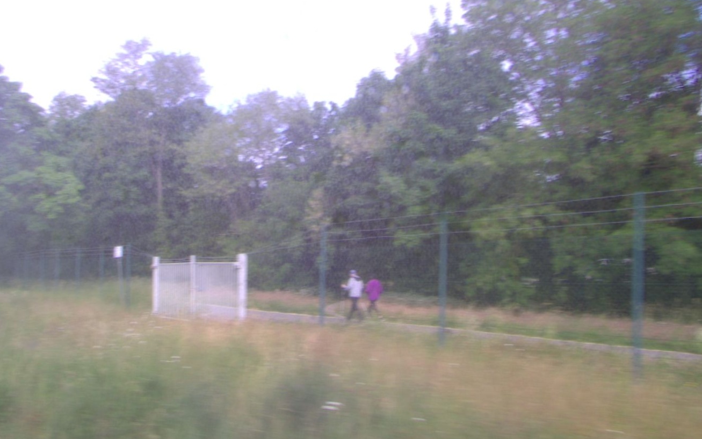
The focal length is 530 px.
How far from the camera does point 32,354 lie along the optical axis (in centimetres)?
600

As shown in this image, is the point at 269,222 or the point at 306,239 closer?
the point at 306,239

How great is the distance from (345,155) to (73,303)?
13427 millimetres

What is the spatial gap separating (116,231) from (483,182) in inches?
1880

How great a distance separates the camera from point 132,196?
4164 cm

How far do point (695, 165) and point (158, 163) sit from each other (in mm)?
41187

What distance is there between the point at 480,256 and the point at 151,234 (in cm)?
3434

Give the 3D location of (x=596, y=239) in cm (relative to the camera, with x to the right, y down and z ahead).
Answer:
(740, 61, 1686)

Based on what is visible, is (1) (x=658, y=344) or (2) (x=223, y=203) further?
(2) (x=223, y=203)

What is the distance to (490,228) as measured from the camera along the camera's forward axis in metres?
18.0

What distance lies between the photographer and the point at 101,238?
188 ft

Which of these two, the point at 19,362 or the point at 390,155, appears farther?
the point at 390,155

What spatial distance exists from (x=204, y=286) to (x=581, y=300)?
14874 mm

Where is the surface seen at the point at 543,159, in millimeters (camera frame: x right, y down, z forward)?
(5718, -1687, 16741)

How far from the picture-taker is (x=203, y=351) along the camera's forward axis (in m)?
5.61

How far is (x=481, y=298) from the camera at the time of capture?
961 inches

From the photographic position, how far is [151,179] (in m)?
42.3

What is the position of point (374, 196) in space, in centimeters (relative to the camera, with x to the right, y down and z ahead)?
(103, -100, 2458)

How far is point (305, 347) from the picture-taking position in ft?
20.6

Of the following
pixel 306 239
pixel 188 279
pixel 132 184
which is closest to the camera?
pixel 188 279

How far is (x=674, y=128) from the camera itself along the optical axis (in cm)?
1480

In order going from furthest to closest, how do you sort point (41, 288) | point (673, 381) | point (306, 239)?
1. point (306, 239)
2. point (41, 288)
3. point (673, 381)

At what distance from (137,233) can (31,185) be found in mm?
14557
